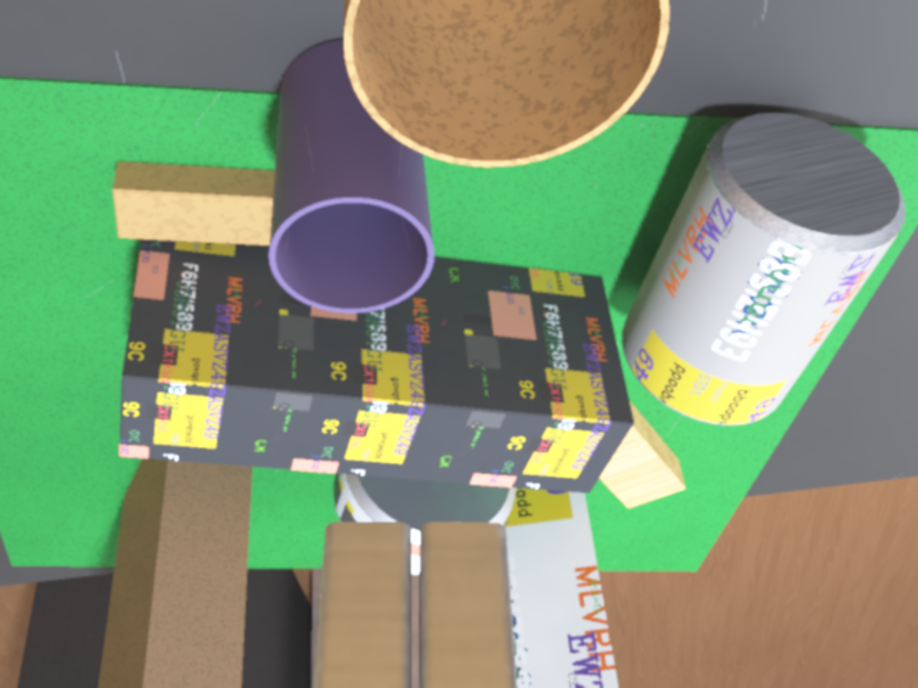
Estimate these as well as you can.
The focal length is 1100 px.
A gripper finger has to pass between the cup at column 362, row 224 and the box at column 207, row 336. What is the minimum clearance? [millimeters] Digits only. 49
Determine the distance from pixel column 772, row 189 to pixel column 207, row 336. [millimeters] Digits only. 213
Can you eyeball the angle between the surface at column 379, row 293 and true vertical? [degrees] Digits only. 1
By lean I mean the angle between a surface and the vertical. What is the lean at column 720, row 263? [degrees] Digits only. 38
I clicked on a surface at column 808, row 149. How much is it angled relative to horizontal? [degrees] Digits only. 90
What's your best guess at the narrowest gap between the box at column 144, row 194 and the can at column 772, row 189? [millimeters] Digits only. 148
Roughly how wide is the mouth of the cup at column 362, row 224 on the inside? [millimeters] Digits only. 49
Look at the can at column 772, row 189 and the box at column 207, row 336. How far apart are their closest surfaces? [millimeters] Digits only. 5
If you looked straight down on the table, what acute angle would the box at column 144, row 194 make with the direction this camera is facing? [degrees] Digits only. 78
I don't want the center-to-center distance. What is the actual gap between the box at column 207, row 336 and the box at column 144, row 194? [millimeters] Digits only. 6
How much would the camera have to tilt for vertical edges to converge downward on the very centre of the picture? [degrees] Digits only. 51
